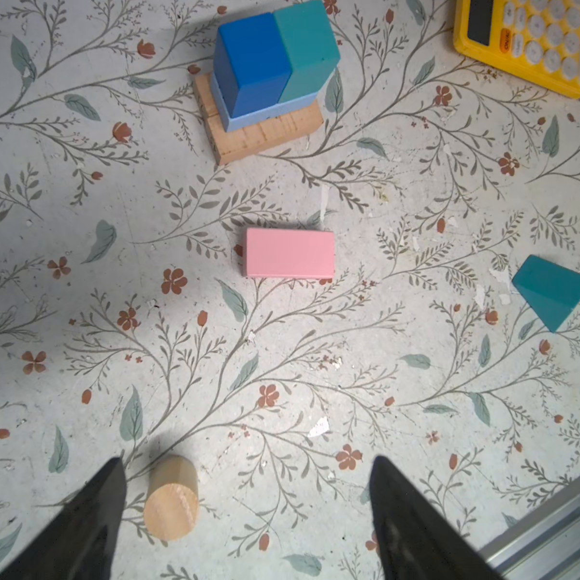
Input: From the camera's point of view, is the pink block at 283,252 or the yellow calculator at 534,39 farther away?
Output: the yellow calculator
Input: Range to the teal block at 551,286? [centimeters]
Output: ~24.9 cm
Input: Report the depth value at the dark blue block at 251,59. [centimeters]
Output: ~16.1 cm
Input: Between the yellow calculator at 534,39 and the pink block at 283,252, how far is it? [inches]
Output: ~10.2 in
